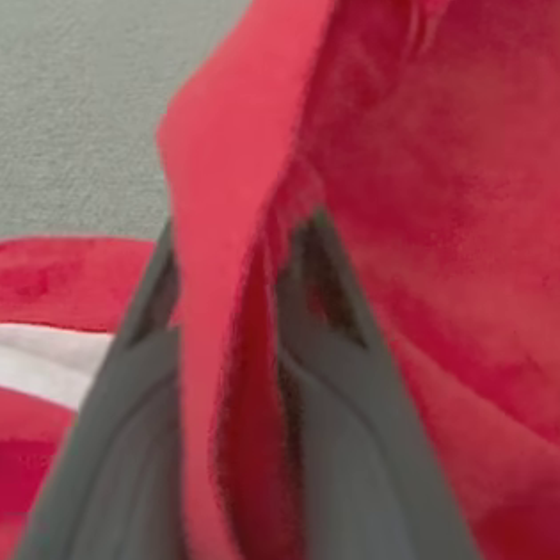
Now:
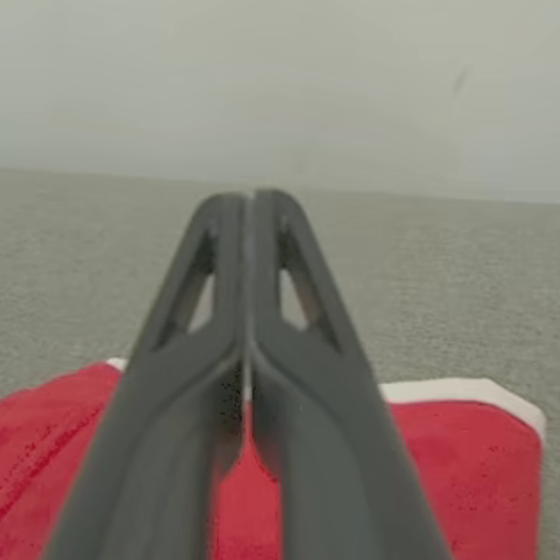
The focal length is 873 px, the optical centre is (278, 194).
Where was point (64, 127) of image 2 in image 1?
out of view
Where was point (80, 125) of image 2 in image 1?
out of view
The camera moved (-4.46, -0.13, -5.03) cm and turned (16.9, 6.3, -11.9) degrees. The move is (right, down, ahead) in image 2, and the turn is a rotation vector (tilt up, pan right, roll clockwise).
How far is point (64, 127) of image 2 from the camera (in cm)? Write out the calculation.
Match in image 1: out of view, so can't triangulate
Estimated depth ~ 70.8 cm
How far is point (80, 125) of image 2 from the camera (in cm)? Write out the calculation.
Match in image 1: out of view, so can't triangulate
Estimated depth ~ 70.3 cm
